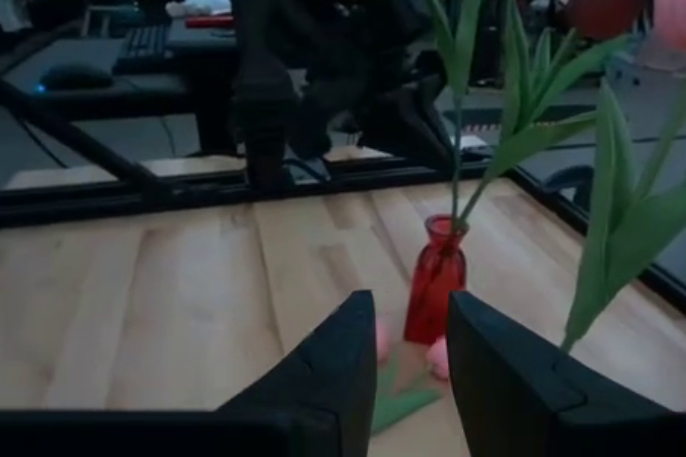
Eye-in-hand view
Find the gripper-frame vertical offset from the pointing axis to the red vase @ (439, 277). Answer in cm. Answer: You'd move 12.9 cm down.
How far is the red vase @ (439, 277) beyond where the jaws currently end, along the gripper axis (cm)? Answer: The red vase @ (439, 277): 27.3 cm.
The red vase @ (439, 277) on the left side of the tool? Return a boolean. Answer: False
